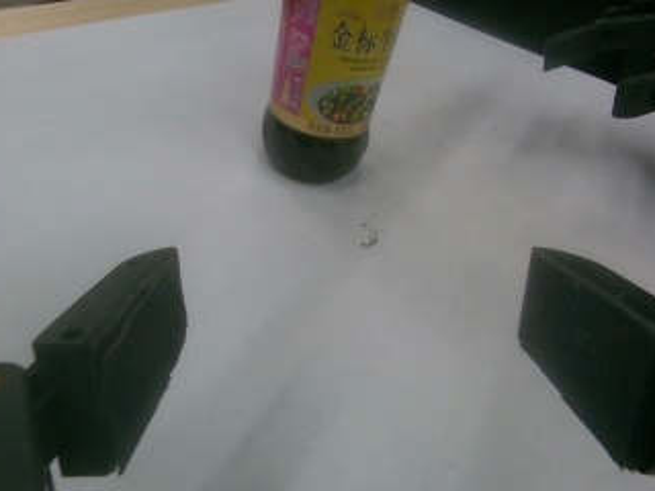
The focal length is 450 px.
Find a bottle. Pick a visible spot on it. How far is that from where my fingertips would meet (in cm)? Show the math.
Where the fingertips would meet: pixel (347, 275), depth ~ 11.4 cm
Bottle: pixel (336, 33), depth ~ 20.5 cm
Ahead = object depth - fingertip depth = 20.5 - 11.4 = 9.1 cm
Right of the fingertips ~ 0.3 cm
Down from the fingertips ~ -10.6 cm
Distance = sqrt(ahead**2 + right**2 + down**2) = sqrt(9.1**2 + 0.3**2 + (-10.6)**2) = 14.0 cm
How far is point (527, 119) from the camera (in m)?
0.40
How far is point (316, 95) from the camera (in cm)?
22.7
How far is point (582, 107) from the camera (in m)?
0.44
